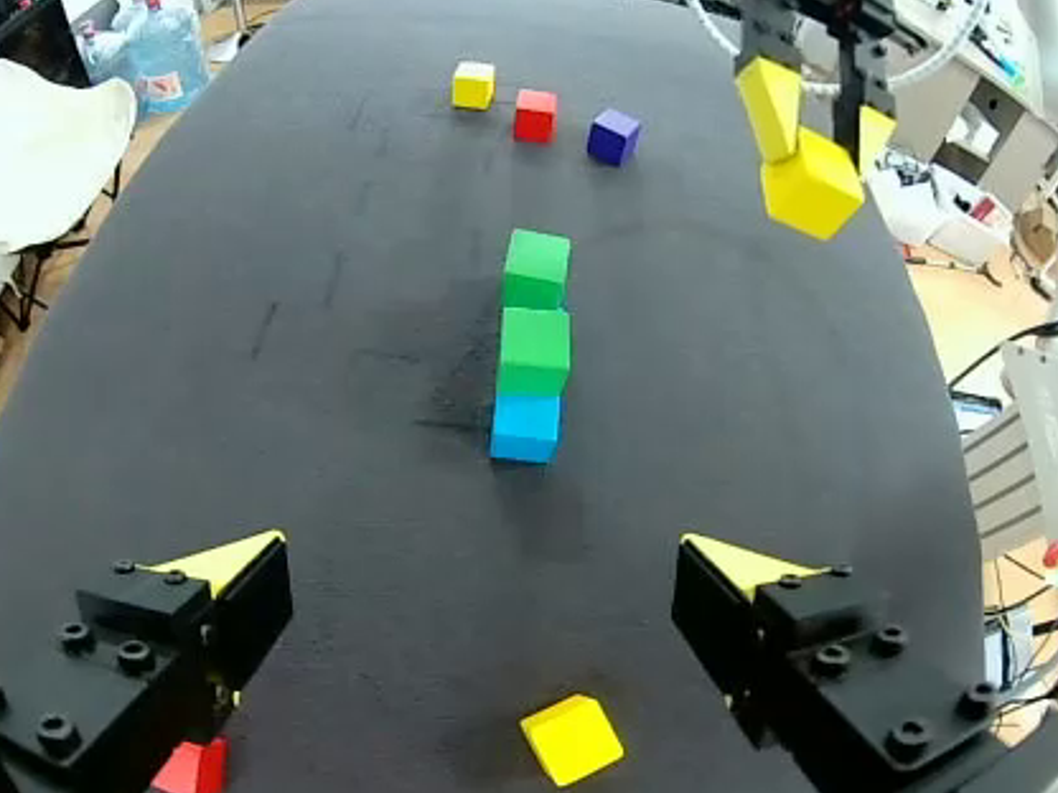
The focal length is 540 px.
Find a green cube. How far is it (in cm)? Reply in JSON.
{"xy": [532, 334], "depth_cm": 23.9}
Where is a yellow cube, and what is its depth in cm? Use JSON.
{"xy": [570, 735], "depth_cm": 17.3}
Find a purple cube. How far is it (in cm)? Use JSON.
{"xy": [616, 133], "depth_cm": 37.6}
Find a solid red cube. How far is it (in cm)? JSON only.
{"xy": [537, 105], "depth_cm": 38.6}
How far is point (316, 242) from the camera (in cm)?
33.8
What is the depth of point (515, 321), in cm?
24.3
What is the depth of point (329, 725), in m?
0.192
